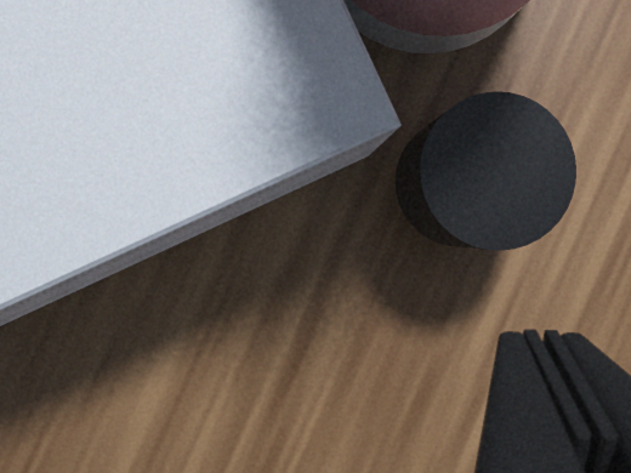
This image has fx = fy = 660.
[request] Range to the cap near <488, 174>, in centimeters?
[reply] 13.1 cm.
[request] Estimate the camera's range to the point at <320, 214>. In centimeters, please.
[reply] 16.0 cm.
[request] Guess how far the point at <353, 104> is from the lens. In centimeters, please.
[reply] 11.1 cm.
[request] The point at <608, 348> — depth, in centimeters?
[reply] 16.4 cm.
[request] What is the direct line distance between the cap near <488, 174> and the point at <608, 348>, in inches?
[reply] 2.6 in.
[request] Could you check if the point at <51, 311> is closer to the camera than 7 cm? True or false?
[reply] False.
